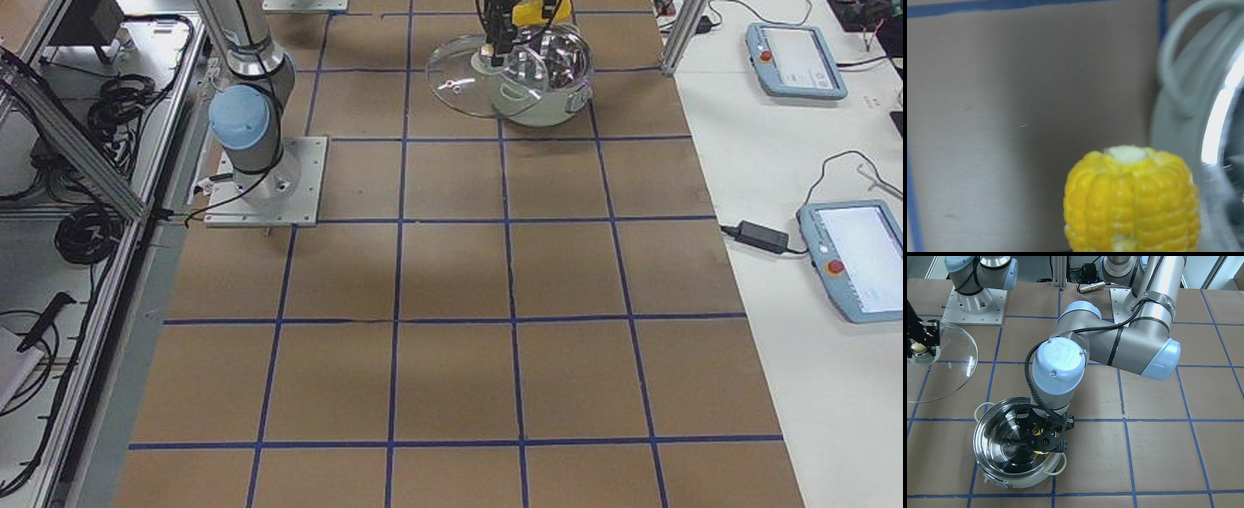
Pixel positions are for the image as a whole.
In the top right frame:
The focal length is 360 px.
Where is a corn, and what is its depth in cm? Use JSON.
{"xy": [1132, 224], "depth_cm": 12.1}
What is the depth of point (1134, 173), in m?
0.13
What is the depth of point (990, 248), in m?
0.34
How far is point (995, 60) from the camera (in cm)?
31.5
